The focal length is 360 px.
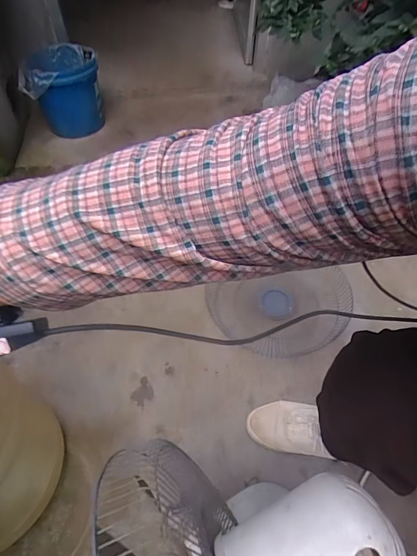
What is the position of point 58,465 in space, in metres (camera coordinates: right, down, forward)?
(-0.280, 0.351, 0.666)

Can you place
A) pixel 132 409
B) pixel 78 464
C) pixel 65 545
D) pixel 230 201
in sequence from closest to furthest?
pixel 230 201 < pixel 65 545 < pixel 78 464 < pixel 132 409

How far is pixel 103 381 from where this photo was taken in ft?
2.60

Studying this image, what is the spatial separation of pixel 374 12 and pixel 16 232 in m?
0.85

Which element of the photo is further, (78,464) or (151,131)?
(151,131)

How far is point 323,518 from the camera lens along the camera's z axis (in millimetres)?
303

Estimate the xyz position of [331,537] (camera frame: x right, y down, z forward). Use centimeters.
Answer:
(10.0, 21.3, 29.2)

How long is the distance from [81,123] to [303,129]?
4.760 ft

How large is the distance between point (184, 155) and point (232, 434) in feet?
2.08

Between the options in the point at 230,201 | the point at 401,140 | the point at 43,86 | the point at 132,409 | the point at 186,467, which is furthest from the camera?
the point at 43,86

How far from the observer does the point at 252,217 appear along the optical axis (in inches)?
7.81

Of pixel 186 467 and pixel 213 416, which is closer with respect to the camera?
pixel 186 467

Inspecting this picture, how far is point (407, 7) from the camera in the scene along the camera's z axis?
64.0cm

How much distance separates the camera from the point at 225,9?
237.3 centimetres

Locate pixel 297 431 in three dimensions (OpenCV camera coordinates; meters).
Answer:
(0.161, 0.278, 0.647)

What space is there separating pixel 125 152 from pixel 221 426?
2.067 ft

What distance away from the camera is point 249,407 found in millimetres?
745

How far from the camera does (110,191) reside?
213mm

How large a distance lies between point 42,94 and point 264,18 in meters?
0.80

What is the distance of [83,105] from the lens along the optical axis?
1339 millimetres

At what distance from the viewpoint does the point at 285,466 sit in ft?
2.19

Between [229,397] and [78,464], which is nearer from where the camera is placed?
[78,464]

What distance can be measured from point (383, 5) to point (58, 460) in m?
1.08
